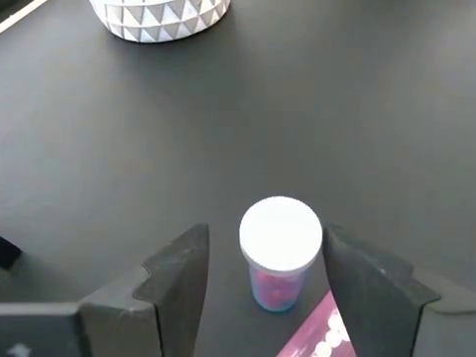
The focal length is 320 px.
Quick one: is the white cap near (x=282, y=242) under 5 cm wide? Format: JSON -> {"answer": true}
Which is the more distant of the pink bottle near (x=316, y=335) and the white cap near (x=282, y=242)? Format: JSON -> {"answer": "pink bottle"}
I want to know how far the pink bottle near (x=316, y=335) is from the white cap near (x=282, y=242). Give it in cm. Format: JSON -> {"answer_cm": 6.3}
